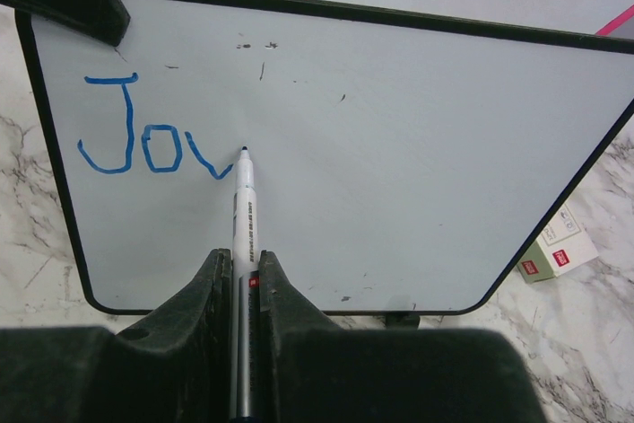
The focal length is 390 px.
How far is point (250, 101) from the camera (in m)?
0.183
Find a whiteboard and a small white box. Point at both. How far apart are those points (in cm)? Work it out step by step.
Whiteboard: pixel (421, 133), depth ≈ 20.1 cm
Small white box: pixel (561, 250), depth ≈ 33.3 cm
Difference across the image ≈ 19.2 cm
Depth difference = 33.3 - 20.1 = 13.2 cm
Distance = √(difference across the image² + depth difference²) = √(19.2² + 13.2²) = 23.3 cm
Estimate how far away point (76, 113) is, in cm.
18.0
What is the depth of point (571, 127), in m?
0.207
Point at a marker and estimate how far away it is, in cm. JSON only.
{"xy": [244, 304], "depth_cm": 12.8}
